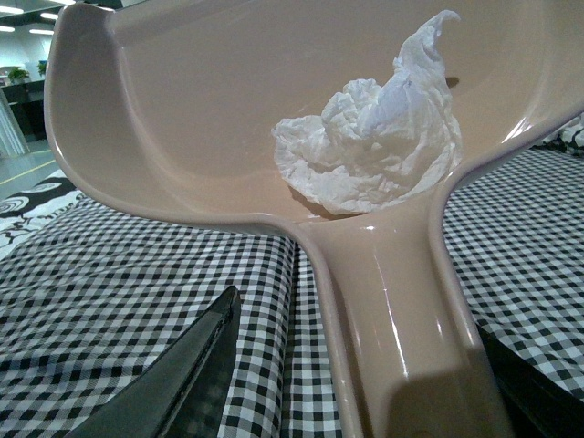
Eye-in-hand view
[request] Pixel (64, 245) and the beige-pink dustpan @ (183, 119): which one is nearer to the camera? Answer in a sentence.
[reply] The beige-pink dustpan @ (183, 119) is closest.
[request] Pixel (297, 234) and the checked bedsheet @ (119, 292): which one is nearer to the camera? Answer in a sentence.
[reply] Pixel (297, 234) is closest.
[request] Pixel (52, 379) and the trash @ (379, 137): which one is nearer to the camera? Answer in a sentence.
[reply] The trash @ (379, 137) is closest.
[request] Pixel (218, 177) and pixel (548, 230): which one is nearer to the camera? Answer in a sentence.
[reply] Pixel (218, 177) is closest.
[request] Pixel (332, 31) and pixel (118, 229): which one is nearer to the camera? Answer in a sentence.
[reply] Pixel (332, 31) is closest.
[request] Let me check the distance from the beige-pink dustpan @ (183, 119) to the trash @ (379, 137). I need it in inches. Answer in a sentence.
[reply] They're about 4.5 inches apart.
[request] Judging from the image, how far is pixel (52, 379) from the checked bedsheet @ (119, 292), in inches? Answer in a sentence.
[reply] They're about 5.2 inches apart.
